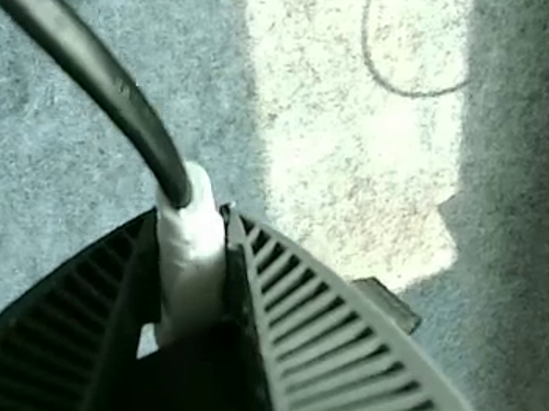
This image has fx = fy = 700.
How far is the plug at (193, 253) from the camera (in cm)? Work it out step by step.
Real size ≈ 1.1 cm
Endpoints: (159, 253), (223, 254)
Size in pixels = √((223 − 159)² + (254 − 253)²) = 64 px
Distance = focal length × real size ÷ size in pixels = 700 × 1.1 ÷ 64 = 12.0 cm
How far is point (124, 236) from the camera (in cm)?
12.1
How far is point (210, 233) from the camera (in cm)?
11.8
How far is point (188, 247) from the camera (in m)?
0.116
